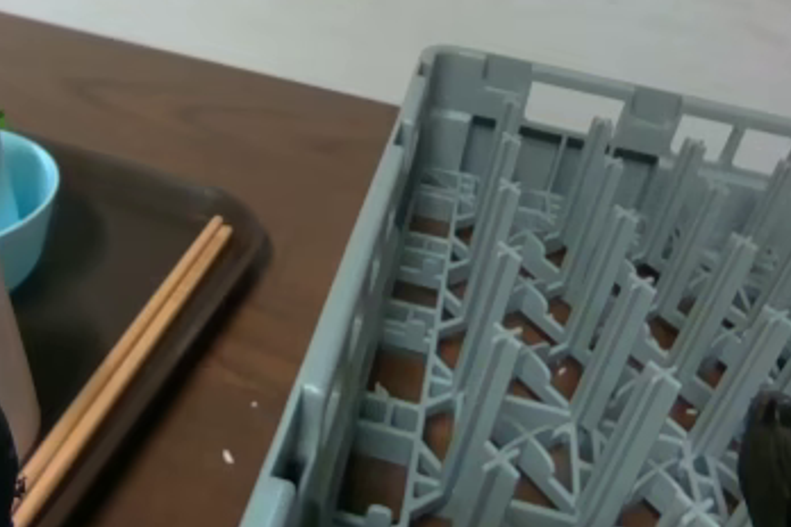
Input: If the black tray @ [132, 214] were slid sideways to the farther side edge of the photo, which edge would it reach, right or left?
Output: right
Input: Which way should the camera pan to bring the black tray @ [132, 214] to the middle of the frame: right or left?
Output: left
